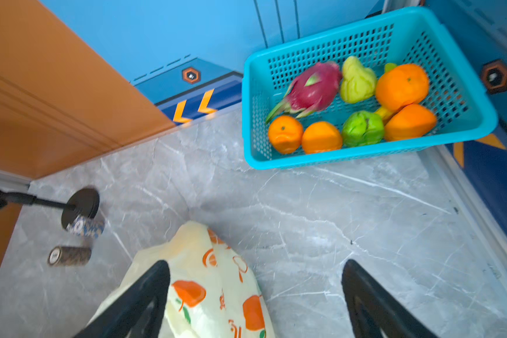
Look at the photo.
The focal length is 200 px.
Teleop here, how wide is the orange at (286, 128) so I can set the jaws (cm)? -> 7.0 cm.
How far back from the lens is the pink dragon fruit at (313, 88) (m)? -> 0.389 m.
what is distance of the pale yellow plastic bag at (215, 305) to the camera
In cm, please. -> 23.9 cm.
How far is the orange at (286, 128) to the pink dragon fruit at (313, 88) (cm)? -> 8.9 cm.
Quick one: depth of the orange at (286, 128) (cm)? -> 40.0 cm.
